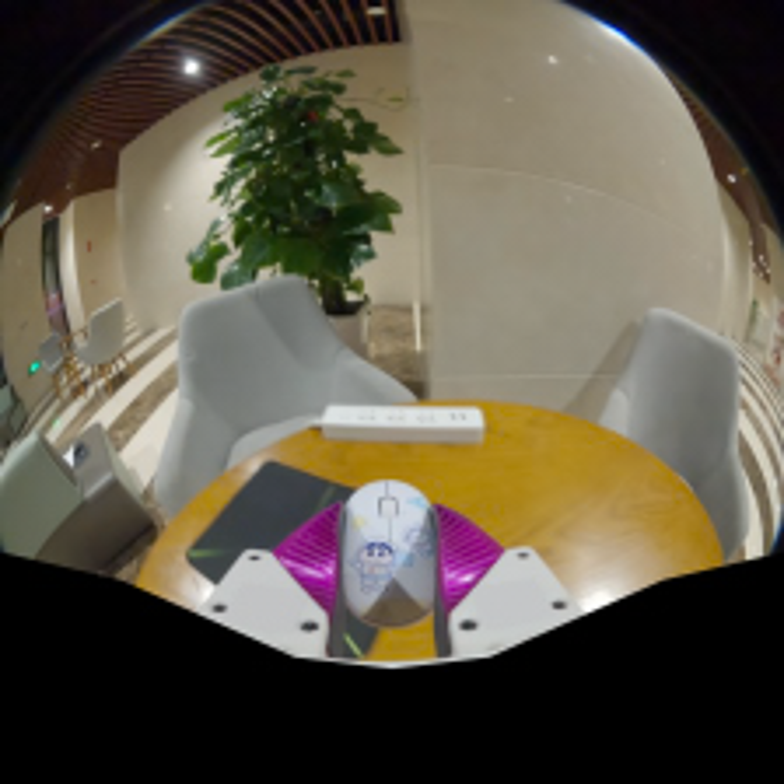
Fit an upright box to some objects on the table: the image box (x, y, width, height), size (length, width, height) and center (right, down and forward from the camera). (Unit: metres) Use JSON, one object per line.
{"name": "white power strip", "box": [318, 406, 168, 38], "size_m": [0.240, 0.038, 0.029], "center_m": [0.014, 0.051, 0.442]}

